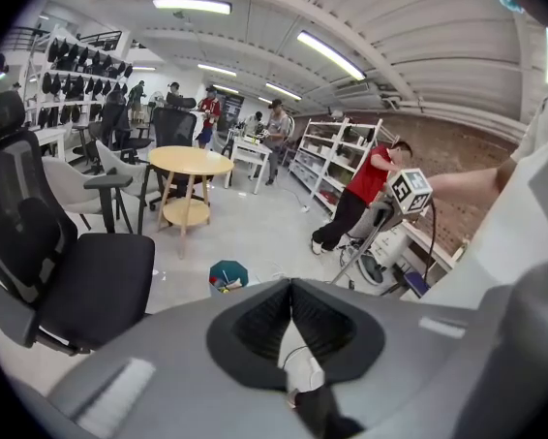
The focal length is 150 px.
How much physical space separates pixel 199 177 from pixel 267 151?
115.3 centimetres

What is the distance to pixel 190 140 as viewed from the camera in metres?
1.393

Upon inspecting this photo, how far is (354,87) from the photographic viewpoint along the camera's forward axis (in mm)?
2004

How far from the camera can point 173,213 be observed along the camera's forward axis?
1019 mm

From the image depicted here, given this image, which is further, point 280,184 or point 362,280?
point 280,184

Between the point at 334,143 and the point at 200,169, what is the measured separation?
3.004 meters

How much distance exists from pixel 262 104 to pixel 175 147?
516.1 cm

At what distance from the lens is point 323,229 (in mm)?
1534

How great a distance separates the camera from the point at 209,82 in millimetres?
3965

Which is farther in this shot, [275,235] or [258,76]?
[258,76]

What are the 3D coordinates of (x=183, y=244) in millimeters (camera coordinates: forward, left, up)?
(1010, 679, -193)

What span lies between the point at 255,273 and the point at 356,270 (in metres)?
1.219

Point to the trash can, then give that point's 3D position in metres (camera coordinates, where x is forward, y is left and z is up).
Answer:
(228, 276), at (0.910, 0.301, -0.373)

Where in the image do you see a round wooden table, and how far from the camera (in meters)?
(191,161), 0.837 meters

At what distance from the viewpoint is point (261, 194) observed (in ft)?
8.338

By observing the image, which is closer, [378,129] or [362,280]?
[362,280]

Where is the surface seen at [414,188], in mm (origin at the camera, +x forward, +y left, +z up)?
(227, -299, 63)

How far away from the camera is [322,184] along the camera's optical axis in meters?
3.453

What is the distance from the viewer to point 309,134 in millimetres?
4186
